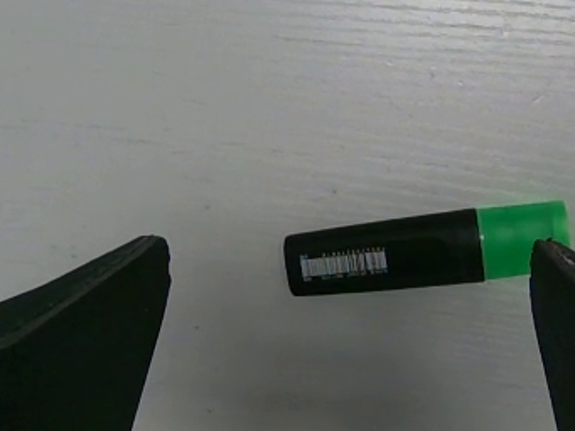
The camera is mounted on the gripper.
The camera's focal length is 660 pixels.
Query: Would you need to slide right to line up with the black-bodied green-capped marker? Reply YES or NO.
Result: YES
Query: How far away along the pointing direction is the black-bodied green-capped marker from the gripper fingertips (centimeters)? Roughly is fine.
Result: 5 cm
